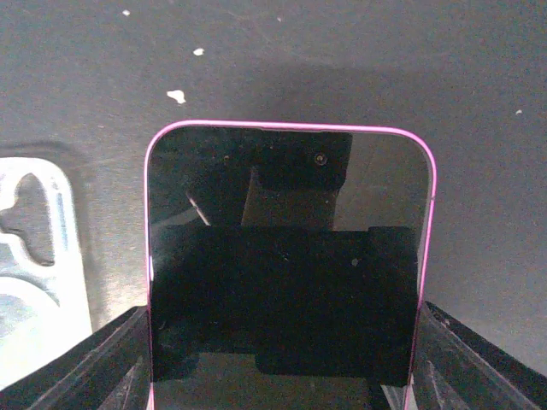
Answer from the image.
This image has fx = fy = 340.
Q1. Tell me if pixel [463, 273] is farther away than pixel [256, 198]. Yes or no?
A1. yes

Q2. Pixel [535, 164] vs pixel [323, 283], which is nearer the lens?
A2. pixel [323, 283]

Q3. Find the distance between pixel [380, 259] and the camera. (Unit: m) Round it.
A3. 0.09

